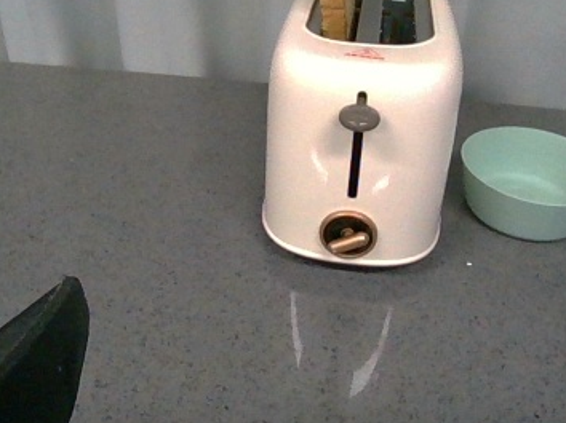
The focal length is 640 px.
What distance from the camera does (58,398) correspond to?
9.1cm

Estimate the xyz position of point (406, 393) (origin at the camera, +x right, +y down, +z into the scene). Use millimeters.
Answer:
(73, 107, 383)

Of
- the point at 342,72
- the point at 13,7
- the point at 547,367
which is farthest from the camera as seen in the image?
the point at 13,7

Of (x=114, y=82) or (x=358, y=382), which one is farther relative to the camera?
(x=114, y=82)

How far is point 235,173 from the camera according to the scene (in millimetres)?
580

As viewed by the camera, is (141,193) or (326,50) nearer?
(326,50)

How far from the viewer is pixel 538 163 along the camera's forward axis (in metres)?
0.567

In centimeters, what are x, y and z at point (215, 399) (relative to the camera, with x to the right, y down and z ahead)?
(-3.9, 10.8, 37.6)

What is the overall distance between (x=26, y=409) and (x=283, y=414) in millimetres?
302

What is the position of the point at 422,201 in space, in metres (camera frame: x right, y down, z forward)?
(0.092, -0.007, 0.422)

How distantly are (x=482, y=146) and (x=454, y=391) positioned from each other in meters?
0.249

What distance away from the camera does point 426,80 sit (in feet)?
1.231

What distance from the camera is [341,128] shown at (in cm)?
38.7

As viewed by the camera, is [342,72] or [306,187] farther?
[306,187]

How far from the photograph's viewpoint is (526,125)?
2.241 feet

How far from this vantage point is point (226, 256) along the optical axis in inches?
18.97

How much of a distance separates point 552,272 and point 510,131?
0.145 metres

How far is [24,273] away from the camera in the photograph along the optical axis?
460 millimetres

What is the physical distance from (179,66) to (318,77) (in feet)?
1.340

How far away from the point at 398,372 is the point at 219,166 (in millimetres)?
270

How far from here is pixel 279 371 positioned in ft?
1.295

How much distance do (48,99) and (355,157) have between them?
0.444m

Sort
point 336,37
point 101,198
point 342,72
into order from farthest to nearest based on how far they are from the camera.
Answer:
1. point 101,198
2. point 336,37
3. point 342,72
